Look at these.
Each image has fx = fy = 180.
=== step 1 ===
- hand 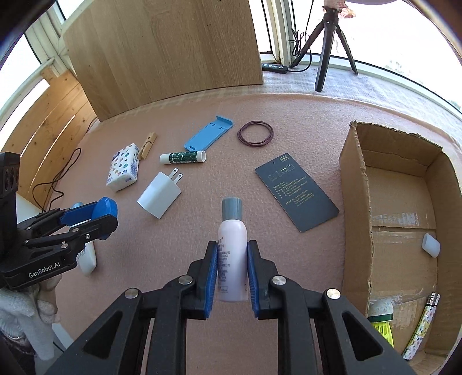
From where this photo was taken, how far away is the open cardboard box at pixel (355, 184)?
12.9 centimetres
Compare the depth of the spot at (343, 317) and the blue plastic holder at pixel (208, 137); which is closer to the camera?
the spot at (343, 317)
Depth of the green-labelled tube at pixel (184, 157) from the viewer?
23.5 centimetres
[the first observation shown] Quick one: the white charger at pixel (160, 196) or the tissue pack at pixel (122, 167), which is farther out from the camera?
the tissue pack
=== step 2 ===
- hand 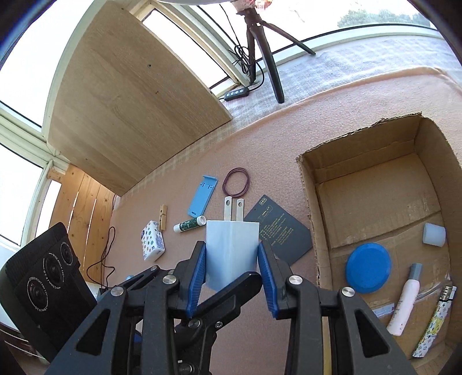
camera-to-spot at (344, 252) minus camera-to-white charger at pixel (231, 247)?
5.1 centimetres
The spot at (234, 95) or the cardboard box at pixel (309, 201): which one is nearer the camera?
the cardboard box at pixel (309, 201)
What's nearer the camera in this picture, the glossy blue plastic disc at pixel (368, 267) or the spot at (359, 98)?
the glossy blue plastic disc at pixel (368, 267)
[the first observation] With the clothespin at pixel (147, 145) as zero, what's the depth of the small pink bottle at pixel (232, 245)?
-16.5 centimetres
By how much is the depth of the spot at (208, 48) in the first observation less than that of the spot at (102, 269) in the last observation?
27.1 centimetres
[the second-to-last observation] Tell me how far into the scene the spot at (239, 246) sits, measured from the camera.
11.5 centimetres
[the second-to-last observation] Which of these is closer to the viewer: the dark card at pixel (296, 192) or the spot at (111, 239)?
the dark card at pixel (296, 192)
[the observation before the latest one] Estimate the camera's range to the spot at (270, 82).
31.2 centimetres
